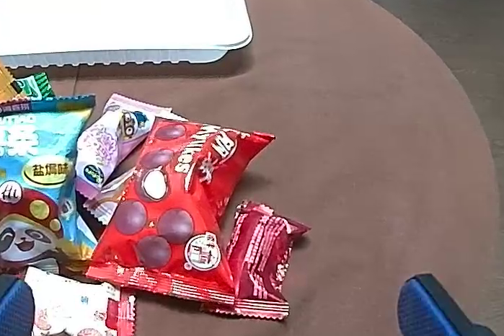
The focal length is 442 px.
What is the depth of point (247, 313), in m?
0.217
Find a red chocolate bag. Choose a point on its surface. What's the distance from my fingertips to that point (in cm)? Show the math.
Where the fingertips would meet: pixel (218, 273), depth ~ 12.9 cm
Red chocolate bag: pixel (182, 207), depth ~ 22.4 cm
Ahead = object depth - fingertip depth = 22.4 - 12.9 = 9.5 cm
Right of the fingertips ~ -1.8 cm
Down from the fingertips ~ -0.8 cm
Straight-line distance = sqrt(ahead**2 + right**2 + down**2) = sqrt(9.5**2 + (-1.8)**2 + (-0.8)**2) = 9.7 cm
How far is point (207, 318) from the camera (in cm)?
22.0
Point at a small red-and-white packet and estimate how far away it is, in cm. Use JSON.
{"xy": [81, 311], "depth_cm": 20.6}
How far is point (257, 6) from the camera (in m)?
0.480
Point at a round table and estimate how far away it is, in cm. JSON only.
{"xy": [358, 113], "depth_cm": 34.7}
